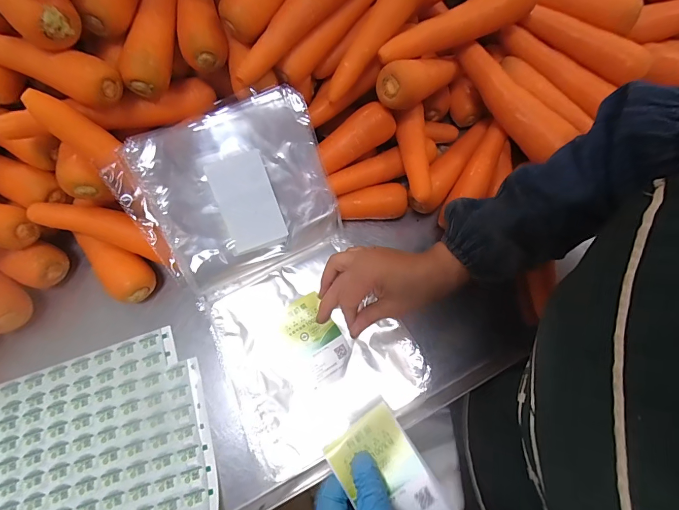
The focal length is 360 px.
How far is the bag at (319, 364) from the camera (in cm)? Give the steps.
Edges: (244, 435), (410, 335)
Real size ≈ 21.6 cm
Size in the image = sqrt((410 - 244)^2 + (435 - 335)^2) = 194 px
Distance = focal length * real size / size in the image = 360 * 21.6 / 194 = 40.1 cm
